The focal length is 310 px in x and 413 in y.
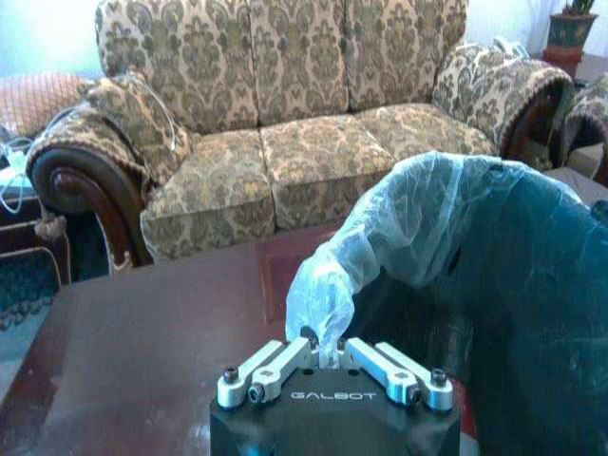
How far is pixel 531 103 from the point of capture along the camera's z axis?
138.0cm

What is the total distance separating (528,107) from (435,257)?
149.5 centimetres

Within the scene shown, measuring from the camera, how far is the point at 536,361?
0.829ft

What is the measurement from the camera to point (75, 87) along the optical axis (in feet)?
4.76

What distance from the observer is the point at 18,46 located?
63.52 inches

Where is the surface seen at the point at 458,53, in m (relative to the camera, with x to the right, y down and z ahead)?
(0.864, -0.758, 1.771)

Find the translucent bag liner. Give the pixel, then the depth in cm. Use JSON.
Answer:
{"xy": [399, 224], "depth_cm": 24.0}

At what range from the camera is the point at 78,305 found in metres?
0.75

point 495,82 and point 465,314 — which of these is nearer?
point 465,314

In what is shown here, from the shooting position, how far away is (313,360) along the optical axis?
16.6cm

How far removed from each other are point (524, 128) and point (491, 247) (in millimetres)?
1501

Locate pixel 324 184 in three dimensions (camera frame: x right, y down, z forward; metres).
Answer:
(0.065, -0.136, 1.265)

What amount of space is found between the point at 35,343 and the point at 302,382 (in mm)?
806

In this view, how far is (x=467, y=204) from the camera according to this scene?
0.25m

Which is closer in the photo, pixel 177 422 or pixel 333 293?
pixel 333 293

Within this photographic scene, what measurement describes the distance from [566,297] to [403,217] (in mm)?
129

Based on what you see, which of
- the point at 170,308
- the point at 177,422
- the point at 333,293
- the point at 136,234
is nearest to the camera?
the point at 333,293

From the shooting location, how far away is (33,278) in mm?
1360
